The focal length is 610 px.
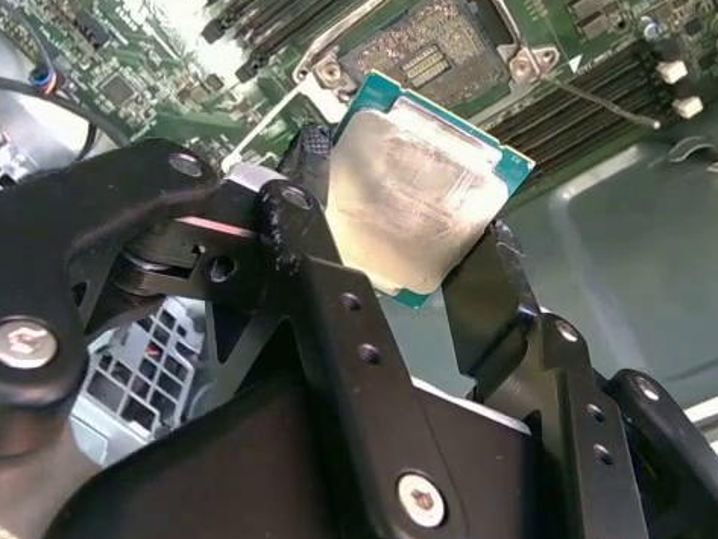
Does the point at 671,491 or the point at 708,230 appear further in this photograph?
the point at 708,230

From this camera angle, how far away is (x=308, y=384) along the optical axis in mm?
77

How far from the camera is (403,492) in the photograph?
63mm

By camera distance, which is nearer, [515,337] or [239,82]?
[515,337]

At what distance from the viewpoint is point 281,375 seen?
80 millimetres

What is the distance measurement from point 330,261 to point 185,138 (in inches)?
8.49

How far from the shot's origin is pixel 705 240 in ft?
0.76

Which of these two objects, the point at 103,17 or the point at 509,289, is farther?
the point at 103,17

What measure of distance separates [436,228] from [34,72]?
207 mm

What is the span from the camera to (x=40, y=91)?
0.859 feet

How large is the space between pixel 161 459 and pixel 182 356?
30.8 cm

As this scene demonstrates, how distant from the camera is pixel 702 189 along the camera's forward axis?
0.25 metres

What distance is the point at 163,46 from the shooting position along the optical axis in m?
0.26

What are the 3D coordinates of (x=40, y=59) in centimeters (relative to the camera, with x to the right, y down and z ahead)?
(-14.1, -9.3, 26.0)

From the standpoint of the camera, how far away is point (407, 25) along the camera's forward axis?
0.25m

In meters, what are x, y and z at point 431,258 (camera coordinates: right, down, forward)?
(0.018, -0.003, 0.152)

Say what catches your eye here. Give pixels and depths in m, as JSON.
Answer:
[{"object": "cpu", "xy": [428, 199], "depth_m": 0.142}]
